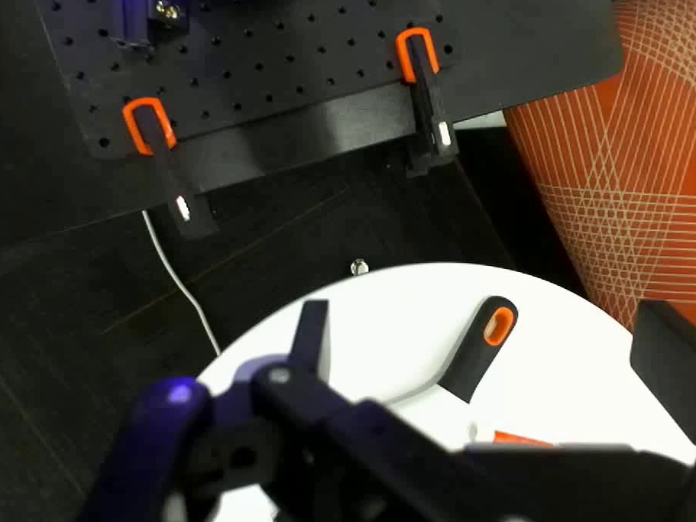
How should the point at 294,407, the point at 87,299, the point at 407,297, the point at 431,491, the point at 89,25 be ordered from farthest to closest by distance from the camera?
1. the point at 87,299
2. the point at 407,297
3. the point at 89,25
4. the point at 294,407
5. the point at 431,491

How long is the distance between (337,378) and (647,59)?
690 millimetres

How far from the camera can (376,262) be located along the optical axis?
1.224 metres

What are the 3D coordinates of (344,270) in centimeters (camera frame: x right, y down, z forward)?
(-0.8, 2.1, 121.2)

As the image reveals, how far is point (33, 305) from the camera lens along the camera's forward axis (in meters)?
1.128

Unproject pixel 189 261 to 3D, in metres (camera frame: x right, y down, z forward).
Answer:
(-0.323, 0.001, 1.164)

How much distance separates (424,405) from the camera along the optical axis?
49.9 centimetres

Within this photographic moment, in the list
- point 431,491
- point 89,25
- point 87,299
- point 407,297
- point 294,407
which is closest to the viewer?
point 431,491

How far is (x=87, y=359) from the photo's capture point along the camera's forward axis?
1152mm

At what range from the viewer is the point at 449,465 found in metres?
0.082

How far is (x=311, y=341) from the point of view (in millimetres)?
133

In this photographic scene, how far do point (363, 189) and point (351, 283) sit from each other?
720 mm

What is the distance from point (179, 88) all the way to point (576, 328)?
1.405 ft

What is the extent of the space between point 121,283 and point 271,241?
1.013ft

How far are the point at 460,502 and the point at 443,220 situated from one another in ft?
3.911

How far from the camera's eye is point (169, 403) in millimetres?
106

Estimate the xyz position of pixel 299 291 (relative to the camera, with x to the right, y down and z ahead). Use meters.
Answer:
(-0.101, 0.065, 1.197)

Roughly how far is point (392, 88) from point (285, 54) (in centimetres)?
9.2

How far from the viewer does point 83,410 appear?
1160mm

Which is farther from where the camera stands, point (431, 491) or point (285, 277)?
point (285, 277)

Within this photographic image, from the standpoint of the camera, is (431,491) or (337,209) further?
(337,209)

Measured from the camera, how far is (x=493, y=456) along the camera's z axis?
0.308 feet

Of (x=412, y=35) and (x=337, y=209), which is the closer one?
(x=412, y=35)
